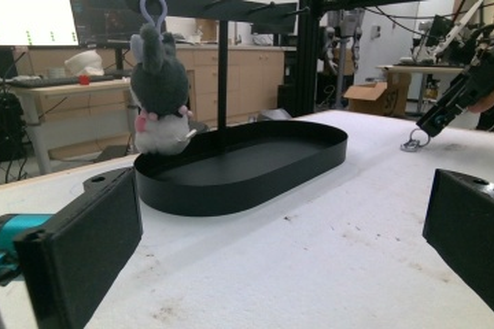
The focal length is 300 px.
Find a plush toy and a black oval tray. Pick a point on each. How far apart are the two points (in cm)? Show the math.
Plush toy: pixel (161, 87), depth ~ 29.0 cm
Black oval tray: pixel (243, 162), depth ~ 38.7 cm
Difference across the image ~ 10.6 cm
Depth difference = 38.7 - 29.0 = 9.7 cm
Total distance = sqrt(difference across the image**2 + depth difference**2) = sqrt(10.6**2 + 9.7**2) = 14.4 cm
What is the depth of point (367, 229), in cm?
24.4
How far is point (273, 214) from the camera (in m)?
0.266
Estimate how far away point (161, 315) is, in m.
0.161
